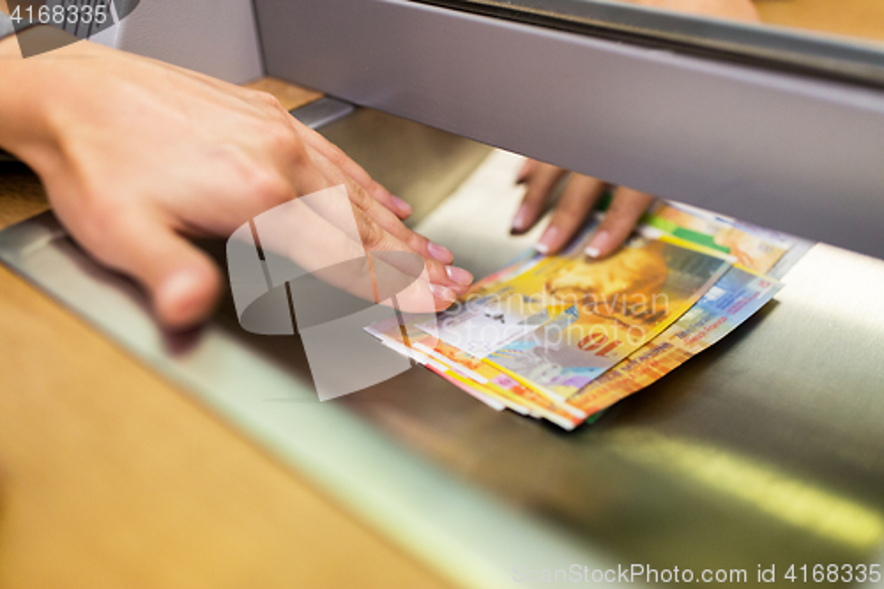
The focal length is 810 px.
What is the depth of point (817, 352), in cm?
30.4
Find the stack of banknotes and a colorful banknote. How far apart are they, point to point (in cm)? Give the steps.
Stack of banknotes: at (596, 315), depth ≈ 32.6 cm
Colorful banknote: at (600, 310), depth ≈ 32.8 cm
Offset in the image plane ≈ 0.3 cm
Depth offset = 32.8 − 32.6 = 0.2 cm
Straight-line distance = √(offset in the image plane² + depth offset²) = √(0.3² + 0.2²) = 0.4 cm
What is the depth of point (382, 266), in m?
0.300
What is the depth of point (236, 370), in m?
0.254
